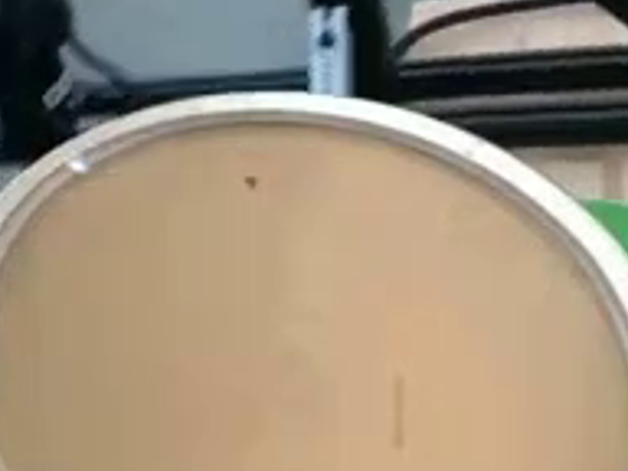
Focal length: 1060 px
* **the spot at pixel (161, 436) z-depth:** 8.0 centimeters.
* **camera depth of the spot at pixel (538, 63):** 69.1 centimeters.
* **range to the spot at pixel (152, 155):** 9.5 centimeters.
* **the spot at pixel (4, 466) distance from lens:** 7.4 centimeters.
* **camera depth of the spot at pixel (322, 292):** 9.0 centimeters.
* **the spot at pixel (106, 371) range from camera:** 8.2 centimeters.
* **the spot at pixel (148, 387) depth (from camera):** 8.2 centimeters.
